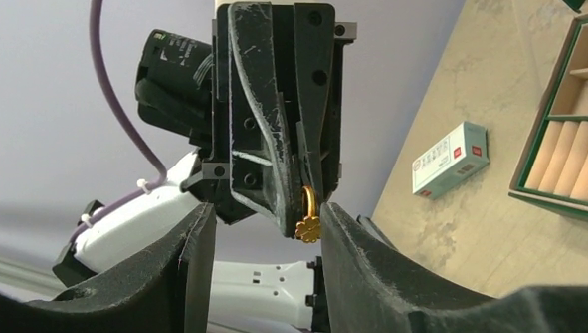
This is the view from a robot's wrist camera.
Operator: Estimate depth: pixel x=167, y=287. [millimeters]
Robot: Roughly 81 mm
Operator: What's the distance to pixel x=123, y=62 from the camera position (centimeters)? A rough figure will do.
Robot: Roughly 69 cm
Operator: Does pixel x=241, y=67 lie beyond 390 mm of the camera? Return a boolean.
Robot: False
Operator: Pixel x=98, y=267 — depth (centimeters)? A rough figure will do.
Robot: Roughly 44 cm
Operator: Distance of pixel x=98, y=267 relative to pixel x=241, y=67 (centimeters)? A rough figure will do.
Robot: Roughly 33 cm
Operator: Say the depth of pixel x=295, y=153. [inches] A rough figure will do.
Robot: Roughly 7 in
